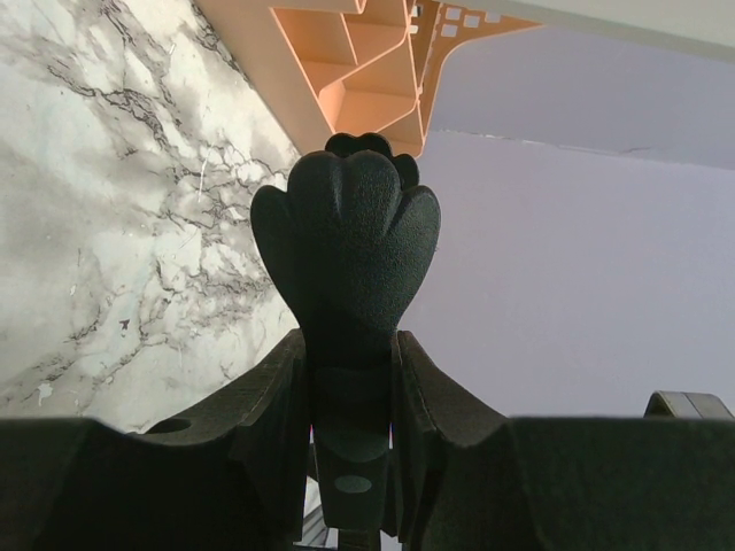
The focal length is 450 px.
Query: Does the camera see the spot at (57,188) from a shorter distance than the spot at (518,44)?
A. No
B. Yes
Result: B
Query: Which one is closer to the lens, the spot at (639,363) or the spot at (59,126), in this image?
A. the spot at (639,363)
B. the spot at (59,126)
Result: B
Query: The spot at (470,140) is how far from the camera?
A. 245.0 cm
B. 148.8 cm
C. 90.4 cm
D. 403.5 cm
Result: C
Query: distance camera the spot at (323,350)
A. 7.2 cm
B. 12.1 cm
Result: B
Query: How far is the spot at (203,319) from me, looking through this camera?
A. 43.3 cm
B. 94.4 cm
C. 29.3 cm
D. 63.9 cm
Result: C
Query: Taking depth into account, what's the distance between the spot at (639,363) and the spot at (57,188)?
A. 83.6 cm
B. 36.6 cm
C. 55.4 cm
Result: A
